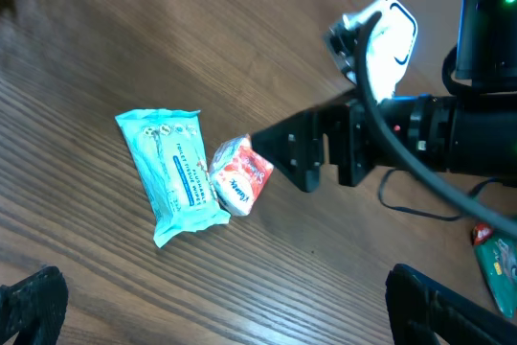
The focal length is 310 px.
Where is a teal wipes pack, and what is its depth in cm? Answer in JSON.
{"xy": [162, 132], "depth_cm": 28.4}
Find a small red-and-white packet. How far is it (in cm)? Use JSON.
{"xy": [240, 169], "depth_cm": 31.4}
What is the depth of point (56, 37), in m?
0.284
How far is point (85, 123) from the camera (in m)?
0.279
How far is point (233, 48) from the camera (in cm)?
40.0
